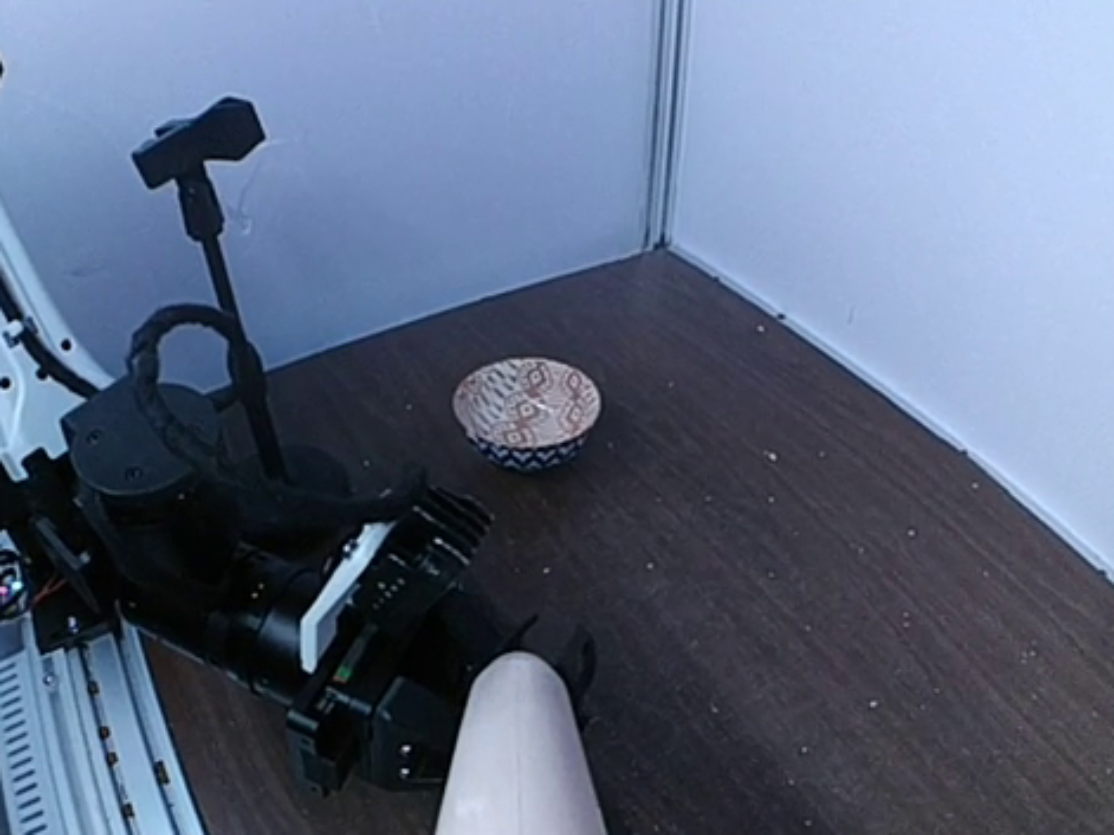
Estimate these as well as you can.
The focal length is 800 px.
Operator: Before I do anything, I need to know how wide the white scalloped bowl is. Roughly is fine.
Robot: 114 mm
